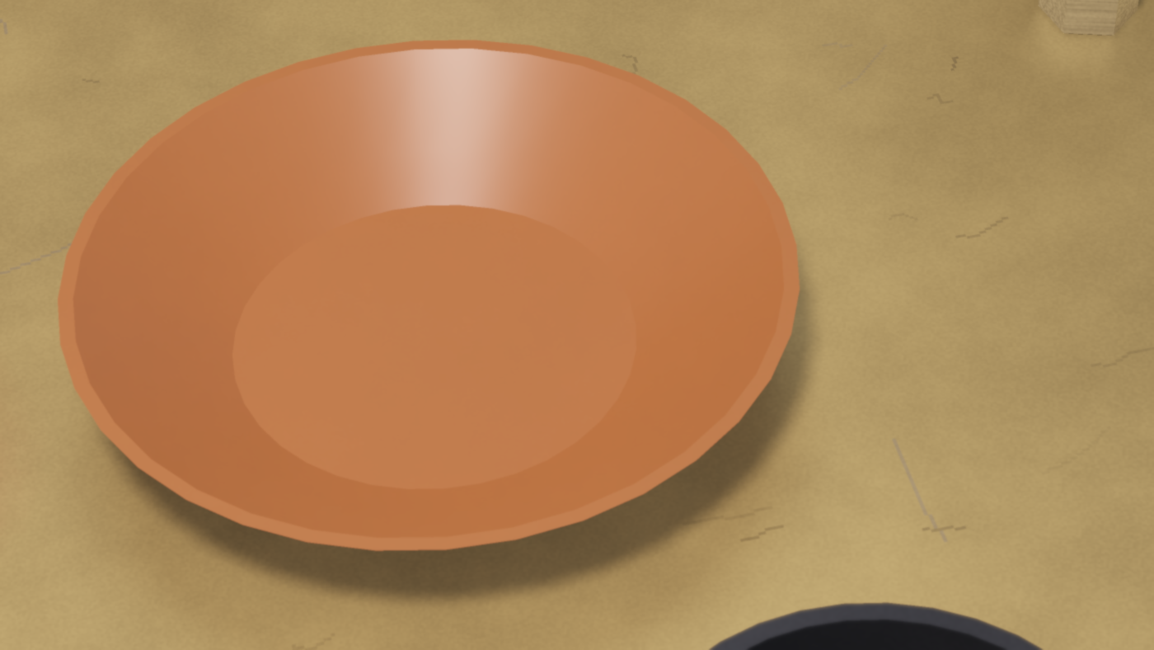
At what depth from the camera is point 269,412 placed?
57.2cm

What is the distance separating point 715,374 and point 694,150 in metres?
0.061

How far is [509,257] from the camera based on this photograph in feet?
1.975

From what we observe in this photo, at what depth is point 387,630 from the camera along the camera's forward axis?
53.7cm

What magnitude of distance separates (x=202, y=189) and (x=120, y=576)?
3.66 inches

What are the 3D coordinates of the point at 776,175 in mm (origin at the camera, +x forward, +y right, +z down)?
(624, 43, -32)

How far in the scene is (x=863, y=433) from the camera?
0.569m

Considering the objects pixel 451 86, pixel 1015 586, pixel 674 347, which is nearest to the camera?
pixel 1015 586

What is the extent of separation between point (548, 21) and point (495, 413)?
128 millimetres

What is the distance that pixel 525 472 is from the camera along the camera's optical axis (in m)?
0.558

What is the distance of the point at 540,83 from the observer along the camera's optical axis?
2.027 feet

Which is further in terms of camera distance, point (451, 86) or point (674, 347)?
point (451, 86)

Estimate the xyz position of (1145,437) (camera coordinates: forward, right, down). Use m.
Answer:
(0.566, 0.110, 0.022)

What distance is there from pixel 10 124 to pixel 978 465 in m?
0.229

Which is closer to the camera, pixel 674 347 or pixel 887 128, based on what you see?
pixel 674 347

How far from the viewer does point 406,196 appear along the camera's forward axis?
2.016 feet

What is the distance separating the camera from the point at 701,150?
600 mm
